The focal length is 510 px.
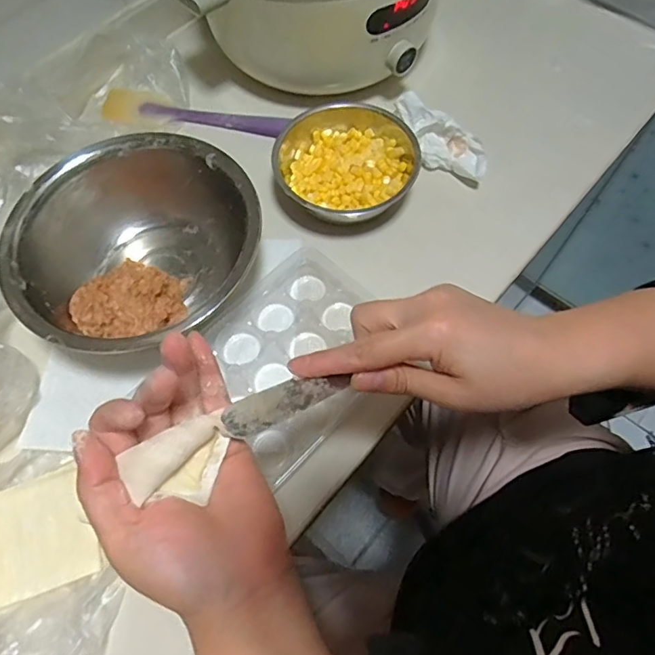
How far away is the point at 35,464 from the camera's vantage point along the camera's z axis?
0.43 meters

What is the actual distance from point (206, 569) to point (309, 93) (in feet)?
1.69

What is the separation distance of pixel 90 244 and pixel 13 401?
15.7 cm

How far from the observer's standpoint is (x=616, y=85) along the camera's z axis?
69.0cm

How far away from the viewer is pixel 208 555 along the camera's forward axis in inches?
9.12

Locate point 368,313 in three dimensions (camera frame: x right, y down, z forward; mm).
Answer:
(24, -8, 301)

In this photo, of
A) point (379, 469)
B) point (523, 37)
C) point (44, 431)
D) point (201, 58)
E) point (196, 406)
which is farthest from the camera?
point (379, 469)

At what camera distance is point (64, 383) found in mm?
457

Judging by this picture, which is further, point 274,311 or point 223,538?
point 274,311

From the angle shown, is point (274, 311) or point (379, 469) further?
point (379, 469)

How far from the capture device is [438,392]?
28.0 centimetres

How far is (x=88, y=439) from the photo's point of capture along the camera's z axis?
239 millimetres

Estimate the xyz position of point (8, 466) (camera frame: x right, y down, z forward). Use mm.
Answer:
(-259, 112, 419)

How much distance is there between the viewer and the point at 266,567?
0.25m

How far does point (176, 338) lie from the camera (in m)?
0.23

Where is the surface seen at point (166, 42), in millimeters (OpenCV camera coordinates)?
(-190, -336, 585)

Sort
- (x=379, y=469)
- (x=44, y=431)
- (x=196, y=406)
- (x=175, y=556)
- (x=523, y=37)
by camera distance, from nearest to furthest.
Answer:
(x=175, y=556) → (x=196, y=406) → (x=44, y=431) → (x=523, y=37) → (x=379, y=469)

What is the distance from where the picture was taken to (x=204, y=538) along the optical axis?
235 mm

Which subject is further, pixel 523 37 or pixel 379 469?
pixel 379 469

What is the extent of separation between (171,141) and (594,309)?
1.250 feet

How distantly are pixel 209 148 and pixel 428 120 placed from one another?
0.23 m

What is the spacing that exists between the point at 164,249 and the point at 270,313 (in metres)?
0.13

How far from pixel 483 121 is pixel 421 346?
667 millimetres
